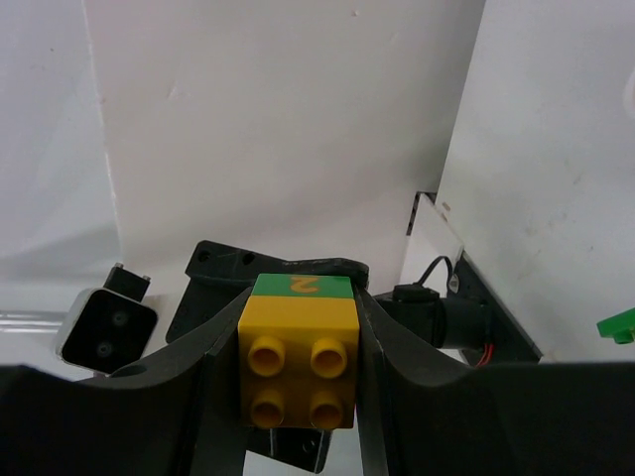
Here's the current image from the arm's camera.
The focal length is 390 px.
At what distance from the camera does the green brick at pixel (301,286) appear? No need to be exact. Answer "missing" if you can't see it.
0.12 m.
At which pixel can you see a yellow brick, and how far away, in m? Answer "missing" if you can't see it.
(299,353), 0.10 m
